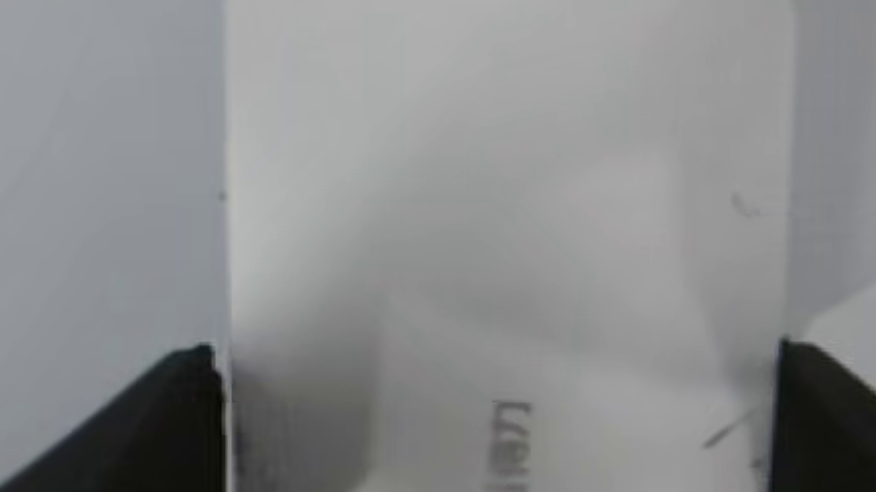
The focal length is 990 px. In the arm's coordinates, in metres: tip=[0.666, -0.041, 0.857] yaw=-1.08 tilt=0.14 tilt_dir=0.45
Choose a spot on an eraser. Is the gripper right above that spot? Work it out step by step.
Eraser: at (503, 281)
Spot straight below the gripper: (487, 412)
Gap right in the picture ≈ 0.001 m
Gap up in the picture ≈ 0.020 m
Picture right, in the arm's axes = (cos(yaw), sin(yaw)) = (cos(-1.08), sin(-1.08)) = (0.471, -0.882)
Picture up, in the arm's axes = (-sin(yaw), cos(yaw)) = (0.882, 0.471)
Move = gap right × picture right + gap up × picture up = 0.001 × (0.471, -0.882) + 0.020 × (0.882, 0.471) = (0.018, 0.009) m
Goal = tip + move = (0.666, -0.041) + (0.018, 0.009) = (0.684, -0.032) m
Length of the move = √(0.018² + 0.009²) = 0.02012 m
Lined up (within 0.02 m)? 0.02012 ≥ 0.02, so no
